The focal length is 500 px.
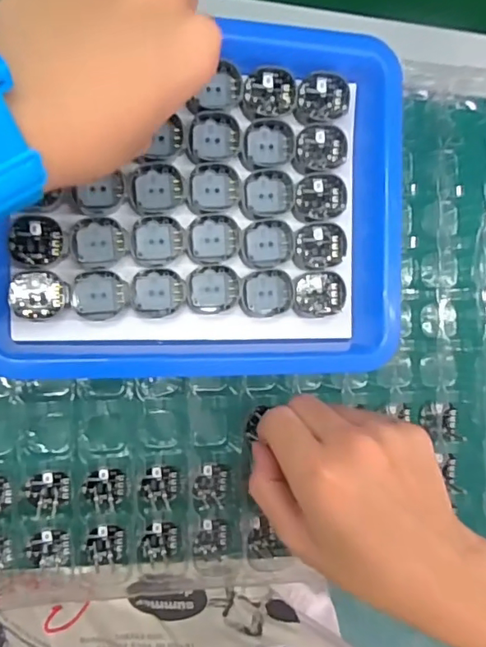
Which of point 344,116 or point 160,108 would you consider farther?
point 344,116

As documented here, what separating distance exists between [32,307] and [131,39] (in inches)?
5.11

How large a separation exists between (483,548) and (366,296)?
13.2 centimetres

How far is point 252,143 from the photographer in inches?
10.64

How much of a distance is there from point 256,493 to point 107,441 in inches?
3.52

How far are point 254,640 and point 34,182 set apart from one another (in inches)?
12.24

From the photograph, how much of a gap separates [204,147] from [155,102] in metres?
0.094

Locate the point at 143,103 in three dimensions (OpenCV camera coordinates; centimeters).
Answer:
(-3.4, -7.3, 16.8)

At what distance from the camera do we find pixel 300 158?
10.86 inches

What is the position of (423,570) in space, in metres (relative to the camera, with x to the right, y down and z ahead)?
(0.076, 0.107, 0.226)

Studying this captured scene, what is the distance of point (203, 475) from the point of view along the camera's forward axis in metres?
0.292

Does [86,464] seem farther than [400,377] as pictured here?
No

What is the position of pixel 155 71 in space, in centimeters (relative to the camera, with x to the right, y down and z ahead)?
(-3.0, -8.3, 16.6)

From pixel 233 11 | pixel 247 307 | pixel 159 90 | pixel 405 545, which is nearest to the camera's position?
pixel 159 90

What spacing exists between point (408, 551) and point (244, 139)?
8.31 inches

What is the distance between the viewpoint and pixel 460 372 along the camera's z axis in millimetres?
342

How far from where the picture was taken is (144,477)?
0.282 meters

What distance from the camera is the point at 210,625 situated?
0.327m

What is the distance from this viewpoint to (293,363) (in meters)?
0.286

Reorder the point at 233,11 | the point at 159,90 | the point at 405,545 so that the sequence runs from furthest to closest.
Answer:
1. the point at 233,11
2. the point at 405,545
3. the point at 159,90

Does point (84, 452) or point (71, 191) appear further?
point (84, 452)

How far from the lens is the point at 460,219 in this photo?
343 millimetres

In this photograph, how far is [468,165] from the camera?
1.116 ft
